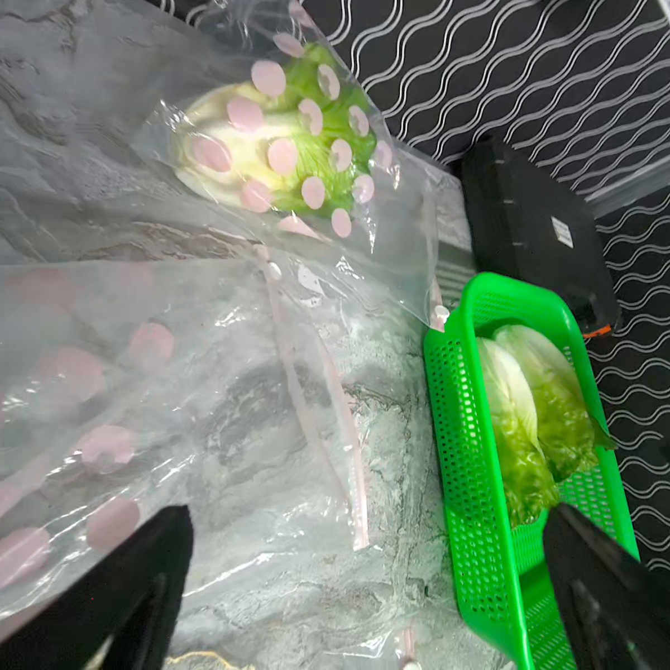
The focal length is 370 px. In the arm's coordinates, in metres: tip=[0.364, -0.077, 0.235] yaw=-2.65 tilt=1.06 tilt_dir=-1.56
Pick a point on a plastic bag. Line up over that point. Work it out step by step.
Plastic bag: at (266, 131)
Spot straight below the gripper: (166, 507)
Error right in the picture: about 0.001 m
Error up in the picture: about 0.244 m
Picture right, in the arm's axes = (cos(yaw), sin(yaw)) = (cos(-2.65), sin(-2.65)) = (-0.882, -0.472)
Picture up, in the arm's axes = (-sin(yaw), cos(yaw)) = (0.472, -0.882)
Move = error right * picture right + error up * picture up = 0.001 * (-0.882, -0.472) + 0.244 * (0.472, -0.882) = (0.114, -0.216) m
Goal = tip + move = (0.364, -0.077) + (0.114, -0.216) = (0.478, -0.293) m
Distance to move = sqrt(0.114^2 + (-0.216)^2) = 0.244 m
Lined up before the move (within 0.02 m)? 0.244 >= 0.02, so no
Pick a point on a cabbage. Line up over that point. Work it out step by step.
Cabbage: at (530, 484)
Spot straight below the gripper: (166, 507)
Error right in the picture: about 0.290 m
Error up in the picture: about 0.012 m
Picture right, in the arm's axes = (cos(yaw), sin(yaw)) = (cos(-2.65), sin(-2.65)) = (-0.882, -0.472)
Picture up, in the arm's axes = (-sin(yaw), cos(yaw)) = (0.472, -0.882)
Move = error right * picture right + error up * picture up = 0.290 * (-0.882, -0.472) + 0.012 * (0.472, -0.882) = (-0.250, -0.147) m
Goal = tip + move = (0.364, -0.077) + (-0.250, -0.147) = (0.114, -0.224) m
Distance to move = sqrt((-0.250)^2 + (-0.147)^2) = 0.290 m
Lined up before the move (within 0.02 m)? 0.290 >= 0.02, so no
